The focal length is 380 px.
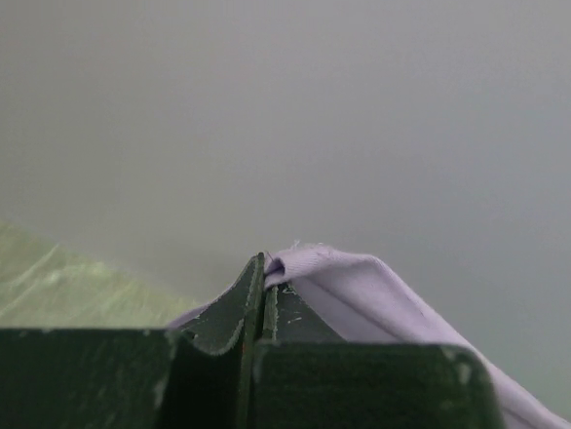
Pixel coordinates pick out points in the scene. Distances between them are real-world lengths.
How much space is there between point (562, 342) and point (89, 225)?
0.666 metres

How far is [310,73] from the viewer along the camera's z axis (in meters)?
0.302

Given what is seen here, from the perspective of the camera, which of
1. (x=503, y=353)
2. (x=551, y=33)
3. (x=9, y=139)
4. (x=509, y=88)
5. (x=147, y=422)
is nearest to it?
(x=147, y=422)

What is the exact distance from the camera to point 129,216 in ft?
1.589

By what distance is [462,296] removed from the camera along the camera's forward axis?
1.566 ft

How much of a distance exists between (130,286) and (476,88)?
1.685 ft

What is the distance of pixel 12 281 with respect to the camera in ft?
1.625

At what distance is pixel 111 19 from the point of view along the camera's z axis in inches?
11.83

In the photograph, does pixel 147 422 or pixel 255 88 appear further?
pixel 255 88

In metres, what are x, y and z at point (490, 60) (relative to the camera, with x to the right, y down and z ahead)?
(0.145, -0.109, 0.270)

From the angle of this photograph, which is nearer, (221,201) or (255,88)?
(255,88)

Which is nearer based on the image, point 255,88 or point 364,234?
point 255,88

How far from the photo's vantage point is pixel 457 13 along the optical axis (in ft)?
0.827

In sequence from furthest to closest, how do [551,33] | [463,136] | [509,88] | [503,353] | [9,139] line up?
[503,353] → [9,139] → [463,136] → [509,88] → [551,33]

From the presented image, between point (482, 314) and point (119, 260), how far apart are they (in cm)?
51.8

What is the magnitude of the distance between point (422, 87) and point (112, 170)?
0.332 metres

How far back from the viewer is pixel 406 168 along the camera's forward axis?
351 millimetres

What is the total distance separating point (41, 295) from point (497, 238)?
56.5 centimetres

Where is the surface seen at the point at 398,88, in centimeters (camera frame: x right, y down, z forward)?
(8.8, -9.8, 29.7)

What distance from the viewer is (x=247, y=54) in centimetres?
30.1

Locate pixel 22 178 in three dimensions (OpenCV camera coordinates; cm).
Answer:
(-32.6, -4.4, 46.9)

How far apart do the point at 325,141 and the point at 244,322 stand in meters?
0.280

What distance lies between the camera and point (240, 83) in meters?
0.320
